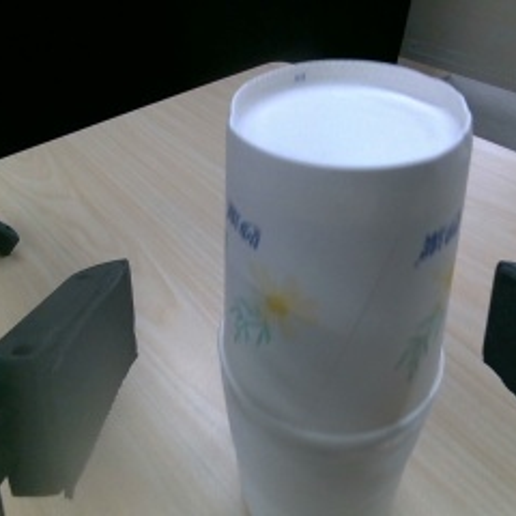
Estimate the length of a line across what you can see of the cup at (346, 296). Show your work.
Physical size ~ 10.5 cm
Edges: (344, 433), (350, 61)
Size in the image = sqrt((350 - 344)**2 + (433 - 61)**2) = 372 px
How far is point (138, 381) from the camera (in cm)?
27.1
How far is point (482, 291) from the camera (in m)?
0.313
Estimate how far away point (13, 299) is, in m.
0.327
